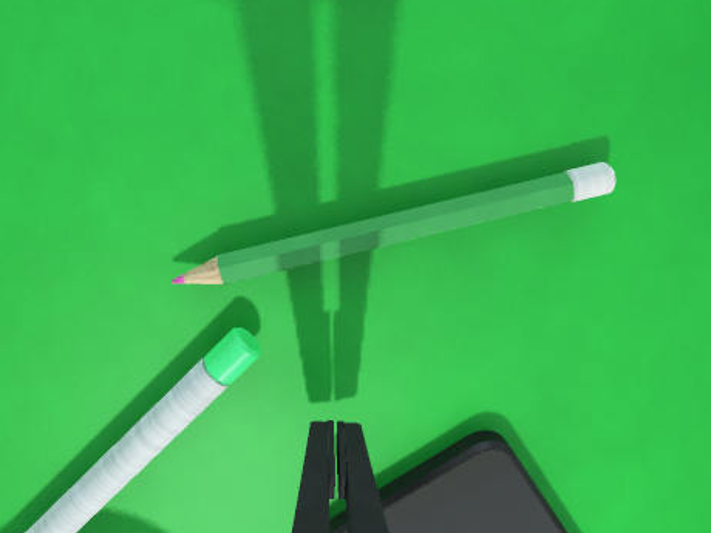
A string stretched from the spot at [442, 125] to the pen near [119, 464] would measure 128 mm.
Weighing the pencil near [404, 226] against the spot at [625, 269] for camera distance, the nearer is the pencil near [404, 226].
From the viewpoint of this photo, the pen near [119, 464] is 171 mm away.
In camera coordinates, the spot at [343, 388] has a depth of 187 mm.
In camera coordinates, the spot at [399, 359] has a depth of 186 mm.
From the lens, the spot at [442, 125] is about 159 mm away.
